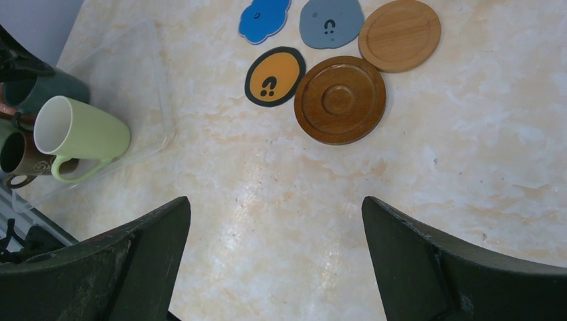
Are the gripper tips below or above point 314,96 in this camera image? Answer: Below
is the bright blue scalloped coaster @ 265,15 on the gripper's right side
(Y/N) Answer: N
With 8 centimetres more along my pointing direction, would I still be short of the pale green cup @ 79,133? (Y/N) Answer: Y
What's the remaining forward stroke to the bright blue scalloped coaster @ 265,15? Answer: ~352 millimetres
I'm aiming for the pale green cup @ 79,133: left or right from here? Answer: Left
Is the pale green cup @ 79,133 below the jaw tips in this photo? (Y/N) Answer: N
